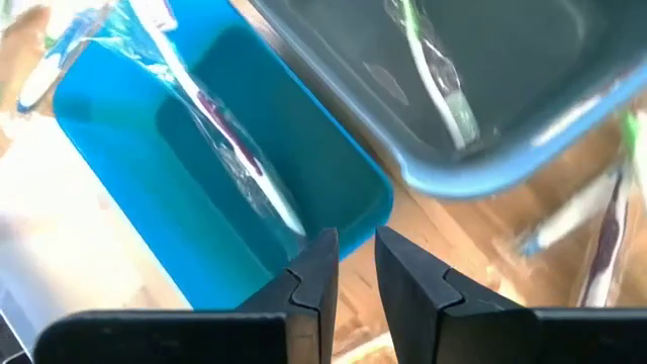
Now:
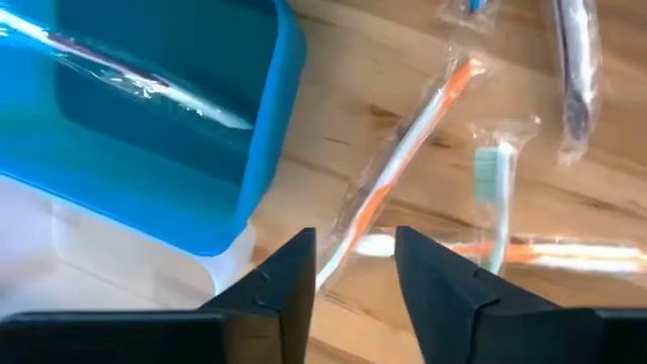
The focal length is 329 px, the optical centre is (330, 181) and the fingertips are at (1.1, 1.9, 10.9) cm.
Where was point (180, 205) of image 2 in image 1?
[217, 274]
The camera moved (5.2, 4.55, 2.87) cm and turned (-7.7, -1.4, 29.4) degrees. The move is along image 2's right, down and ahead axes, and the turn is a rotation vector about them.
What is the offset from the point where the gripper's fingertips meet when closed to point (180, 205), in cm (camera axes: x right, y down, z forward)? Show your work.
Match in image 1: (217, 274)
Lens distortion: small
Without the rotation = (217, 274) rotated by (7.7, 1.4, -29.4) degrees = (276, 268)
Disparity in x = 276 − 180 = 96 px
Pixels from centre = 276 − 330 = -54 px
Depth = (focal length × move right − pixels from centre × move ahead) ÷ disparity = (329 × 5.2 − (-54) × 2.87) ÷ 96 = (1710.8 − (-154.98)) ÷ 96 = 1865.78 ÷ 96 = 19.4 cm
Right of the camera = (x − centre x) × depth ÷ focal length = (180 − 330) × 19.4 ÷ 329 = -8.8 cm
Down from the camera = (y − centre y) × depth ÷ focal length = (205 − 181) × 19.4 ÷ 329 = 1.4 cm
From the fingertips = (right, down, depth) − fingertips = (-8.8, 1.4, 19.4) − (1.1, 1.9, 10.9) = (-9.9, -0.5, 8.5) cm
Between the fingers? no
